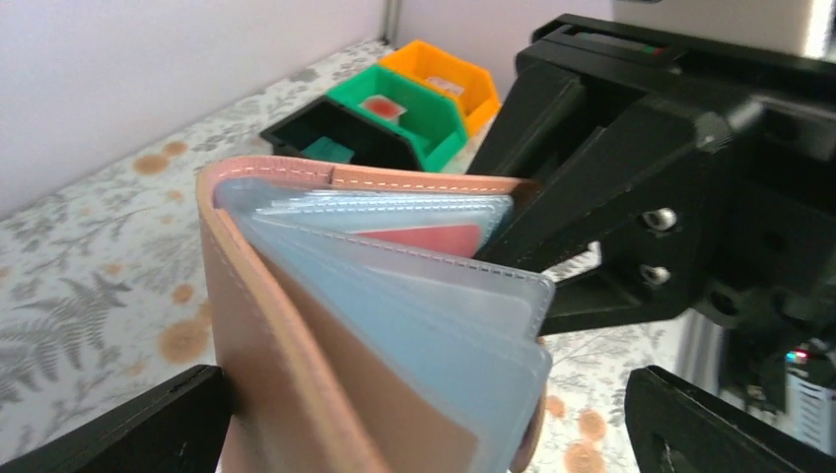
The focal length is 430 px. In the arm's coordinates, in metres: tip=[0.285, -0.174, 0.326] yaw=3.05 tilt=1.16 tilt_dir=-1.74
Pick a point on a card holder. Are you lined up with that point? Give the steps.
Card holder: pixel (288, 357)
Going straight down, the gripper lands at: (428, 389)
Offset right in the image ≈ -0.026 m
Offset up in the image ≈ -0.007 m (as if seen from straight overhead; perspective puts the point's pixel above the landing spot)
Image right, in the arm's axes = (cos(yaw), sin(yaw)) = (cos(3.05), sin(3.05)) = (-0.996, 0.091)
Image up, in the arm's axes = (-sin(yaw), cos(yaw)) = (-0.091, -0.996)
Move = offset right × image right + offset up × image up = -0.026 × (-0.996, 0.091) + (-0.007) × (-0.091, -0.996) = (0.027, 0.005) m
Target = tip + move = (0.285, -0.174) + (0.027, 0.005) = (0.312, -0.169) m
Distance to move = √(0.027² + 0.005²) = 0.027 m
Lined up (within 0.02 m)? 0.027 ≥ 0.02, so no
